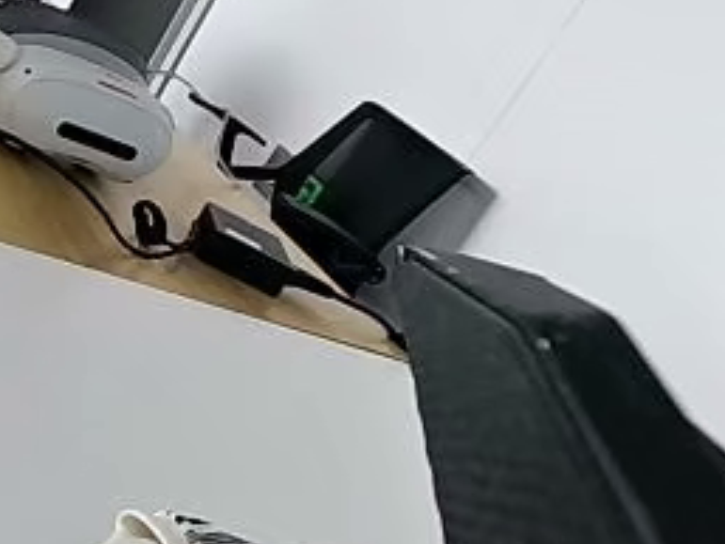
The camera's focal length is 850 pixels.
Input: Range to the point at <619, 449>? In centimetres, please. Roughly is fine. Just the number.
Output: 6
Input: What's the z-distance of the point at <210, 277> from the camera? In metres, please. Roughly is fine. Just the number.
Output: 0.68
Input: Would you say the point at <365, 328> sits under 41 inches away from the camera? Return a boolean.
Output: True
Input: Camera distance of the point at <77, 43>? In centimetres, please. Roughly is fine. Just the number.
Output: 65
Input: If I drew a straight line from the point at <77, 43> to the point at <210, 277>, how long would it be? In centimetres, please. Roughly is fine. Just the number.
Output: 22
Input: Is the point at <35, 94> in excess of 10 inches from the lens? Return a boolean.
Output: True
